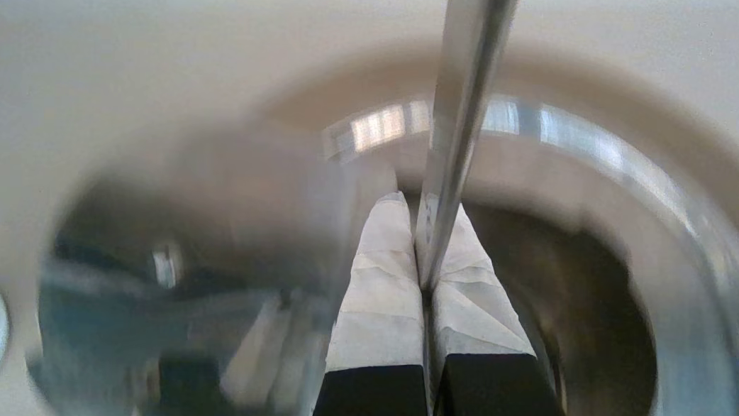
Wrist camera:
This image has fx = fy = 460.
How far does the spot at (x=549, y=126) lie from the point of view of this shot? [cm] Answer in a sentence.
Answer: The camera depth at the spot at (x=549, y=126) is 24 cm.
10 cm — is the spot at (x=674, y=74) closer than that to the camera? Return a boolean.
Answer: false
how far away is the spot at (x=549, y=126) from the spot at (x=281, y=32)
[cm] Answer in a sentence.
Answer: The distance separating the spot at (x=281, y=32) and the spot at (x=549, y=126) is roughly 16 cm.
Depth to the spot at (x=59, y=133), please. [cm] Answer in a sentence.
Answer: The distance from the camera to the spot at (x=59, y=133) is 25 cm.
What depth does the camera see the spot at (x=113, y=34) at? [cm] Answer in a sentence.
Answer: From where the picture was taken, the spot at (x=113, y=34) is about 28 cm away.
